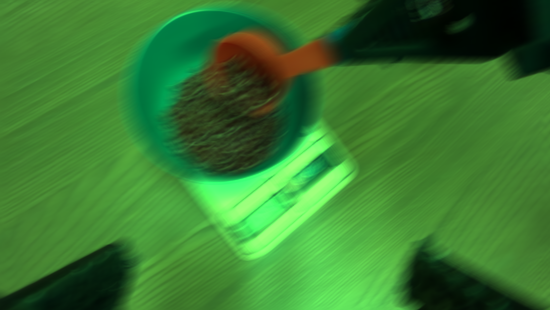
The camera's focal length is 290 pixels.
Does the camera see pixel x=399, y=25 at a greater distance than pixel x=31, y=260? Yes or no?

No

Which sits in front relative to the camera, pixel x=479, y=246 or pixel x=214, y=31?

pixel x=214, y=31

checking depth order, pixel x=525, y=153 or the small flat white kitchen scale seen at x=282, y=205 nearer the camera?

small flat white kitchen scale seen at x=282, y=205

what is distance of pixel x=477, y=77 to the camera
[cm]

42.1

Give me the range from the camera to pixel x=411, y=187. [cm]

36.8

